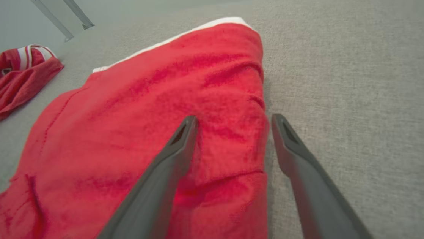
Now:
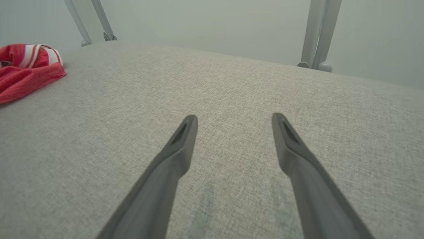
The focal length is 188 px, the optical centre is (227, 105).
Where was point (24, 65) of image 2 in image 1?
[24, 67]
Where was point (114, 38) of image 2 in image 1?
[92, 25]
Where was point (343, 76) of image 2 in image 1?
out of view
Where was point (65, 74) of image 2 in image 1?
[63, 66]
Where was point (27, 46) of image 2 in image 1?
[19, 49]
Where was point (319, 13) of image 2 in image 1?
out of view
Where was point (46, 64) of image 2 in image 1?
[42, 61]
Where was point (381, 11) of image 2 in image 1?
out of view
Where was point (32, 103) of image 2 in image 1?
[45, 97]
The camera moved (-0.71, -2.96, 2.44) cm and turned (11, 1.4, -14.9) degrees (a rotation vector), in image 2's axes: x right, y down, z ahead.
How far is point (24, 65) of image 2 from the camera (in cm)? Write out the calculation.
Match in image 1: (24, 67)
Lens distortion: too large to triangulate
Estimated depth ≈ 28.9 cm
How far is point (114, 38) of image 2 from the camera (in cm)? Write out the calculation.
Match in image 1: (92, 25)
Lens distortion: small
With the camera's turn undone = (92, 25) rotated by (-11, -1.4, 14.9) degrees = (115, 34)
Shift in y = 34 − 38 = -4 px, too small to triangulate
Estimated depth ≈ 97.4 cm
